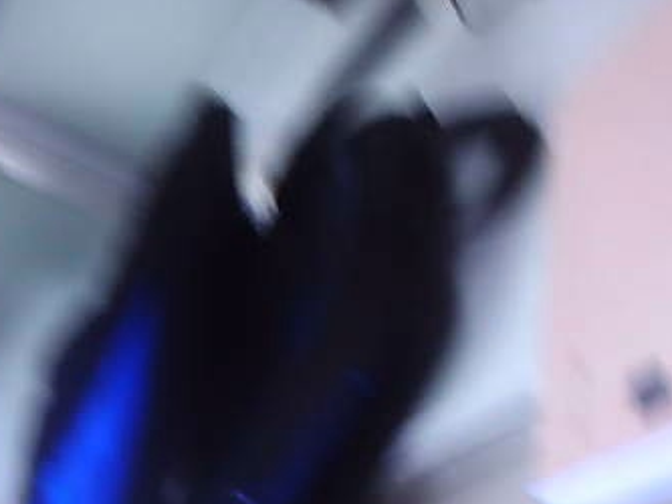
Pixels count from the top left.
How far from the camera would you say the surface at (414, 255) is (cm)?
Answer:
about 46.4 centimetres
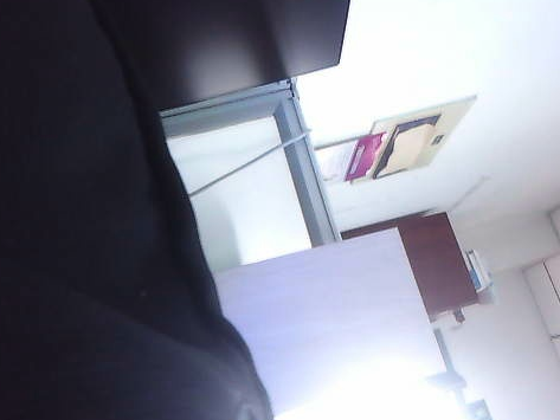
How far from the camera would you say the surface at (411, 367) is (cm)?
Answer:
about 65.8 centimetres
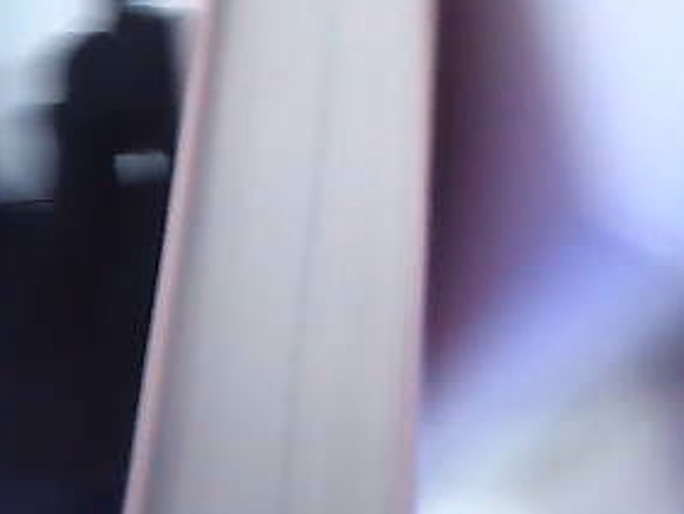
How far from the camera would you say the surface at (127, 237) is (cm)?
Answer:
about 35.3 centimetres
